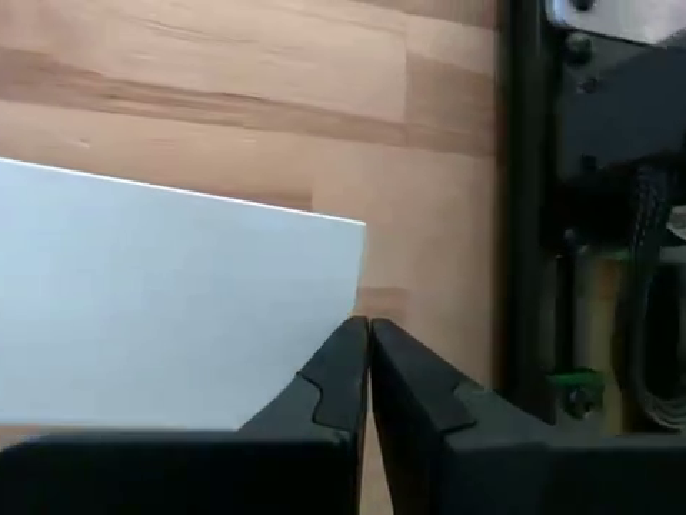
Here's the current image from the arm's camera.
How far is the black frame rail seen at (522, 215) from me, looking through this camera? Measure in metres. 0.147
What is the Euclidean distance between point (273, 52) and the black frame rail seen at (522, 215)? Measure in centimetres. 9.0
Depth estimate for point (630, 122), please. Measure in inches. 4.7
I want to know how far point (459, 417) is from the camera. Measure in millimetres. 62
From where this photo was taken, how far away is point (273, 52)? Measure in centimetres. 13.4
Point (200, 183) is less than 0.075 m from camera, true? no
